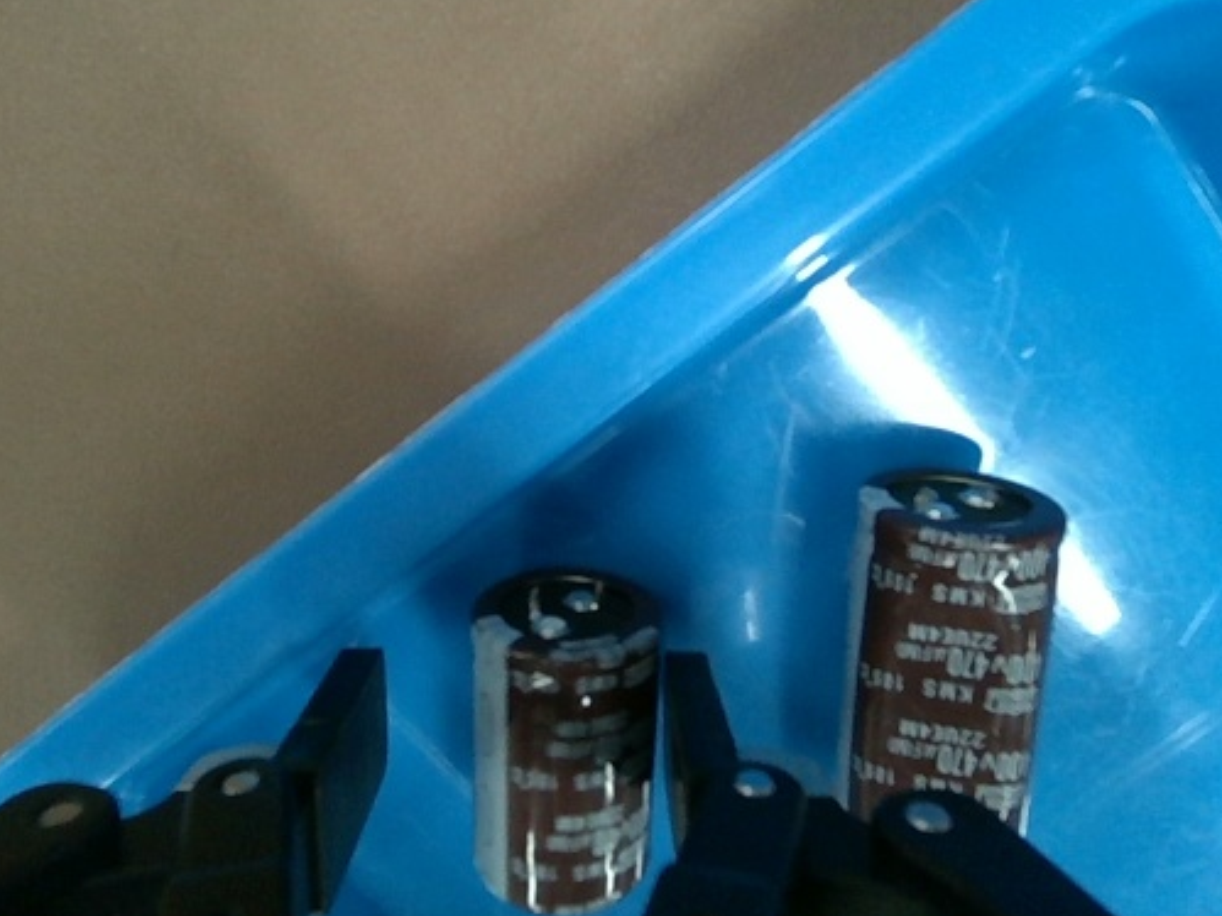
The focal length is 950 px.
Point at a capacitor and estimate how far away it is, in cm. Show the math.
Position in the image: (564, 640)
Endpoints: (476, 743), (655, 743)
Size in the image = 655 − 476 = 179 px
Actual size ≈ 2.7 cm
Distance from the camera = focal length × actual size / size in the image = 950 × 2.7 / 179 = 14.3 cm
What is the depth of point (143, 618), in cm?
17.0
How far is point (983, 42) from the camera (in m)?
0.115
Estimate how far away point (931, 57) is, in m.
0.116
